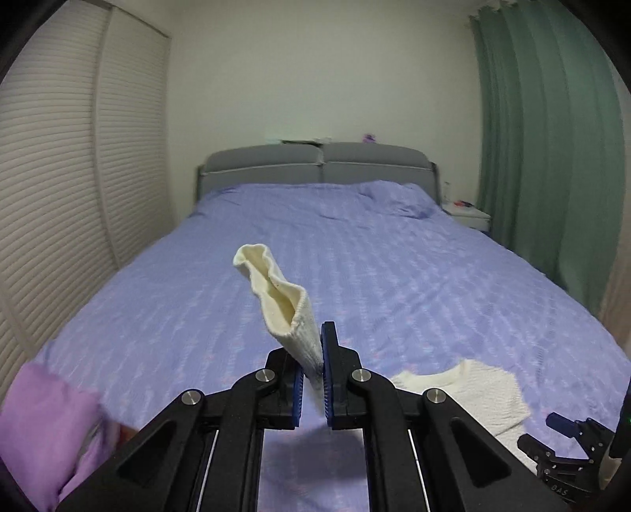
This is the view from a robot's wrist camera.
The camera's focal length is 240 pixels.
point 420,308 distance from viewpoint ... 0.516 meters
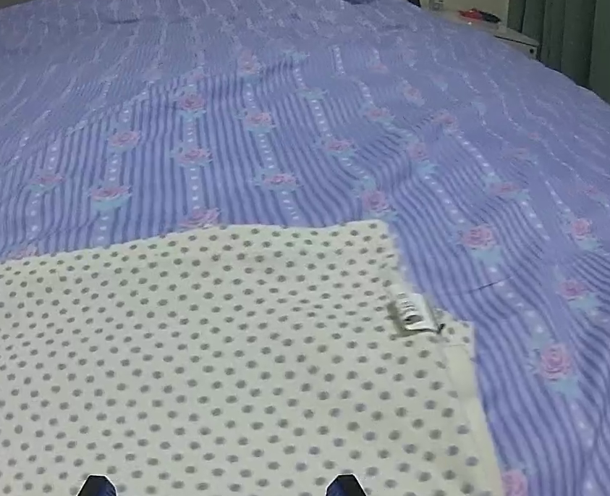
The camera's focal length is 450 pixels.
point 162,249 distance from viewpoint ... 0.203 meters
